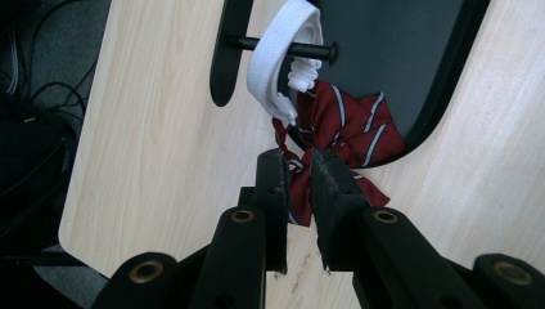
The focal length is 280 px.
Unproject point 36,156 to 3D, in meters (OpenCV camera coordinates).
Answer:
(-0.920, 0.007, 1.078)

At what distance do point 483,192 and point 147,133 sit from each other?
1.216ft

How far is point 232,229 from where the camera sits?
0.066 metres

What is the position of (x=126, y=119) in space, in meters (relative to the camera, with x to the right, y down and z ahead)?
(-0.188, -0.046, 0.358)

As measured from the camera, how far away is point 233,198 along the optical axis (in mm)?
325

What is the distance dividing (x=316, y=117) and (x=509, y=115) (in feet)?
0.559

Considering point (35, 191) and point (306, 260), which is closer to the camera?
point (306, 260)

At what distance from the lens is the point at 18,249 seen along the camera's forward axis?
3.498 ft

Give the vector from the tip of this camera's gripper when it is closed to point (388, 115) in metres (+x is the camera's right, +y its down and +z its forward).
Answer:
(0.101, -0.045, 0.151)

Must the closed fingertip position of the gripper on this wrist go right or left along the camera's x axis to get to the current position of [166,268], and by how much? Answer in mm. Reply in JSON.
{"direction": "left", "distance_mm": 31}

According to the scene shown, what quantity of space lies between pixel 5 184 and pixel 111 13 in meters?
1.031

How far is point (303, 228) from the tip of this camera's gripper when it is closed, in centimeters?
20.6

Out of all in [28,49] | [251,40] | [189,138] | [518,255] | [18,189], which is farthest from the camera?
[28,49]

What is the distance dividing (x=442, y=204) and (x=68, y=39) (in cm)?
151.2

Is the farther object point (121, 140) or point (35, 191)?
point (35, 191)

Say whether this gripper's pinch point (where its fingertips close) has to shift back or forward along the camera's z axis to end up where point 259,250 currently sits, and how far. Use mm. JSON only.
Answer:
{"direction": "back", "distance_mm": 55}

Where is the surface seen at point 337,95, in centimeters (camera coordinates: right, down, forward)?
(5.7, -5.1, 24.4)

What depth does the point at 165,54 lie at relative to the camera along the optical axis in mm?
335

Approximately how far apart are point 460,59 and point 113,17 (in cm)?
39.5

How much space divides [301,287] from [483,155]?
8.90 inches

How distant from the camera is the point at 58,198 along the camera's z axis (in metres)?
1.184

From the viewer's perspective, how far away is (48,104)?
1265 millimetres

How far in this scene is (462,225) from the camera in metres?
0.262

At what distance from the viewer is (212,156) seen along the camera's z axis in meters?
0.328

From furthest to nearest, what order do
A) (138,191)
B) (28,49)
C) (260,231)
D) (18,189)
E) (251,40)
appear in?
(28,49), (18,189), (138,191), (251,40), (260,231)

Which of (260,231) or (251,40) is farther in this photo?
(251,40)

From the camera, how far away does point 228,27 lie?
104mm
